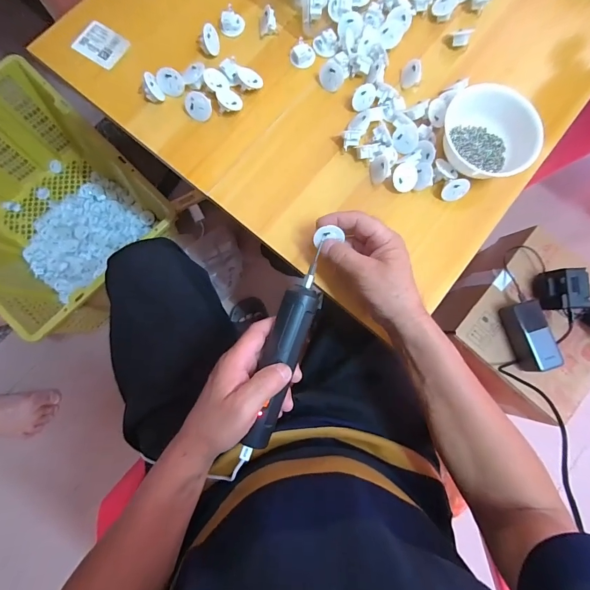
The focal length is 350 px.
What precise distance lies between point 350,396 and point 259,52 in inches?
18.10

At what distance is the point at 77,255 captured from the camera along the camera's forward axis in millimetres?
811

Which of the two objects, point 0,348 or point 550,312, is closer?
point 550,312

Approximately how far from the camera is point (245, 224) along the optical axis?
1.382ft

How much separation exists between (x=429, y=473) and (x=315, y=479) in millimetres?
173

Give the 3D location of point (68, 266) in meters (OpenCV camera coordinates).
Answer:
(-0.515, -0.064, 0.801)

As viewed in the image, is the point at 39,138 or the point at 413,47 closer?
the point at 413,47

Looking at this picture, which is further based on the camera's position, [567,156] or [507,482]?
[567,156]

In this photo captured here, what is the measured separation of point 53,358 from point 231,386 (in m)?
0.72

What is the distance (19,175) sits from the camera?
2.908ft

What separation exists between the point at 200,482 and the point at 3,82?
88.3cm

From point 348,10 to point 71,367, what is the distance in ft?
2.94

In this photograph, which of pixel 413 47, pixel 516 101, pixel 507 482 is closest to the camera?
pixel 507 482

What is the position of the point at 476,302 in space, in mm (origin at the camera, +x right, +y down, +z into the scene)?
(367, 16, 713)

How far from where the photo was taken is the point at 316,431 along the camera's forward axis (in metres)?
0.44

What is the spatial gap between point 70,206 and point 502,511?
1.01m

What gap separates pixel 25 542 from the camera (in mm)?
846

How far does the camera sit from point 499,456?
330 mm

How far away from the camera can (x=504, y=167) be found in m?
0.45

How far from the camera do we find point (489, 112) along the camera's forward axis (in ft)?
1.45

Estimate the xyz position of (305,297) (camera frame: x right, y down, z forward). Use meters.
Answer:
(0.010, 0.003, 0.345)

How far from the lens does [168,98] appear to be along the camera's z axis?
1.440ft

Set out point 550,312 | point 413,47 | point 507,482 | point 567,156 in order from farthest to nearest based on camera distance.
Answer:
point 567,156, point 550,312, point 413,47, point 507,482
